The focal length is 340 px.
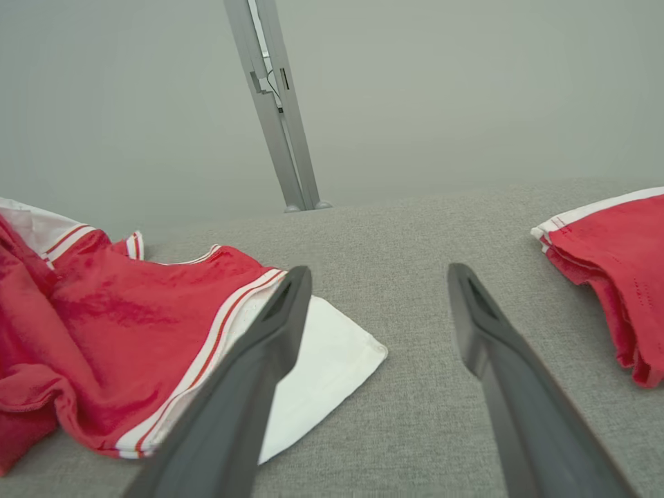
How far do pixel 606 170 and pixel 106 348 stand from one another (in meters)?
0.828

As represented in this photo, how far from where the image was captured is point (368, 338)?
0.228 m

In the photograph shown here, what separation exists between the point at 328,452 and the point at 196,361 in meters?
0.109

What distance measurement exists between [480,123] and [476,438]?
1.917ft

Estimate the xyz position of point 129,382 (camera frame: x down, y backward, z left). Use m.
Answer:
(0.086, -0.232, 0.129)

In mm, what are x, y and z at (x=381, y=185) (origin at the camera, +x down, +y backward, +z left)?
(-131, -698, -103)

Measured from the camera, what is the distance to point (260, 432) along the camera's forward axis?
0.073 meters

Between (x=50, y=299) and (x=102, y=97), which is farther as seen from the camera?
(x=102, y=97)

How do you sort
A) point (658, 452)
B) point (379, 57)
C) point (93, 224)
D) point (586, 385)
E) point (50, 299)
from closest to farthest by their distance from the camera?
point (658, 452)
point (586, 385)
point (50, 299)
point (379, 57)
point (93, 224)

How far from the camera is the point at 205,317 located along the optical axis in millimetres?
261

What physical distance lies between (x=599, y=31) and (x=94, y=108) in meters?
0.901

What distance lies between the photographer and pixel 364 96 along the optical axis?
60.7cm

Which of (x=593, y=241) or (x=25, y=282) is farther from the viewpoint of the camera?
(x=25, y=282)

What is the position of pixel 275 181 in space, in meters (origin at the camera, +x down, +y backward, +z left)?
(-0.139, -0.723, 0.114)

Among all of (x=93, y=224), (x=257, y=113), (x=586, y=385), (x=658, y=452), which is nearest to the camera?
(x=658, y=452)

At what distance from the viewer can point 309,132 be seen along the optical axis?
65.7 centimetres

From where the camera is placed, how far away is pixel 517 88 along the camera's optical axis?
56.6 cm

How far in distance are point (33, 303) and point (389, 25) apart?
57.6cm

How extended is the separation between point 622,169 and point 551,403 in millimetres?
798

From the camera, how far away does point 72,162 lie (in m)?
0.750

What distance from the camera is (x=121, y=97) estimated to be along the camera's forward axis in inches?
26.04

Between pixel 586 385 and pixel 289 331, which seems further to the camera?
pixel 586 385

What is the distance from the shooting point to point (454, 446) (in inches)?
6.60
